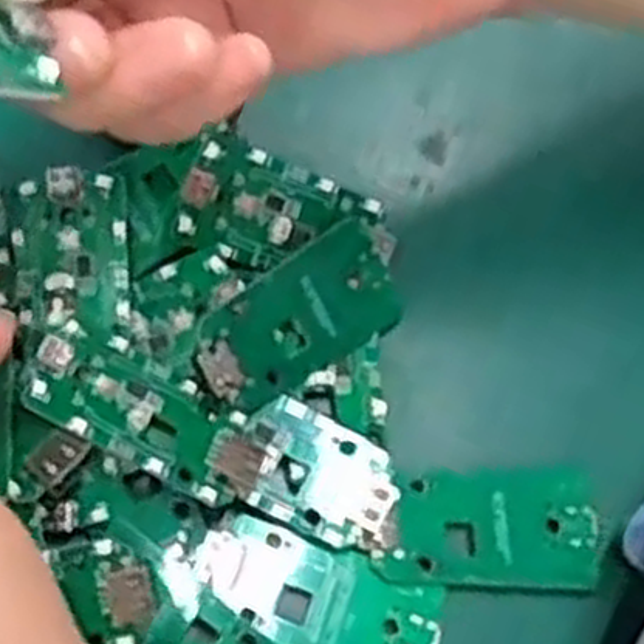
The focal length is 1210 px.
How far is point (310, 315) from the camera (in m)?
0.33
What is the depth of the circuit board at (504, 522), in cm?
32.1
